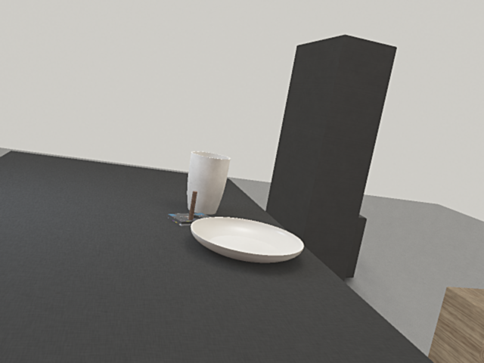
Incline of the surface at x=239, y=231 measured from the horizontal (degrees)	25
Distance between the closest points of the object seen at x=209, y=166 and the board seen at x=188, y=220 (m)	0.021
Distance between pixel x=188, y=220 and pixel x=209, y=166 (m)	0.146
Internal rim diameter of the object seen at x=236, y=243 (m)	0.217
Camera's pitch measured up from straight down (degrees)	80
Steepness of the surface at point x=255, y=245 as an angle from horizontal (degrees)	0
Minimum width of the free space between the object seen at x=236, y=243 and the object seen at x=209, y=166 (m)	0.115
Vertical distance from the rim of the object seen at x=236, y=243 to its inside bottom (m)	0.028
